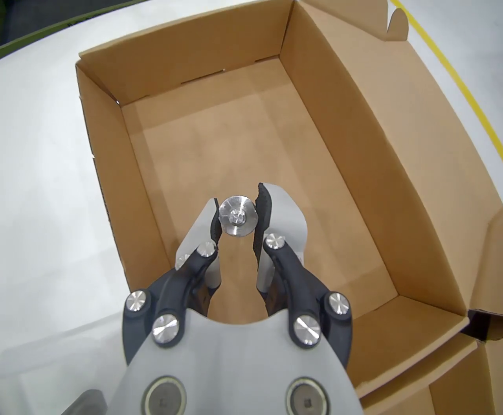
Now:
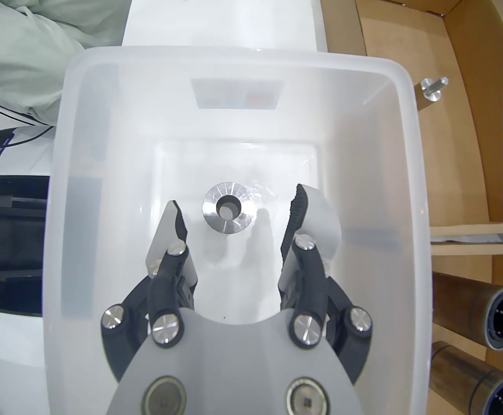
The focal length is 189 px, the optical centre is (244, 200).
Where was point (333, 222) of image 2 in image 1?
moved
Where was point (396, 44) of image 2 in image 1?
[223, 131]
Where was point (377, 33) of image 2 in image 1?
[198, 129]
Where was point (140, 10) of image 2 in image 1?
out of view
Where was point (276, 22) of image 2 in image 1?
[85, 169]
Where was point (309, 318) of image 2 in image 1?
on the gripper
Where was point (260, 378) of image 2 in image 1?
moved
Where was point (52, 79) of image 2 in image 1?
out of view
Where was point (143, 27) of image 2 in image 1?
out of view
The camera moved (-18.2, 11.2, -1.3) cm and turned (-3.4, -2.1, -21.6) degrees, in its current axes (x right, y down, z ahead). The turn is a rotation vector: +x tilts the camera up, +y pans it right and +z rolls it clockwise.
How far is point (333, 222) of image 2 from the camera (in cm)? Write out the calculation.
Same point in image 1: it moved, so can't triangulate
Depth by eye ≈ 9.4 cm
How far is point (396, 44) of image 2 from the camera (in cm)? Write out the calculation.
Same point in image 1: (223, 131)
Lens distortion: too large to triangulate
Depth by eye ≈ 21.9 cm
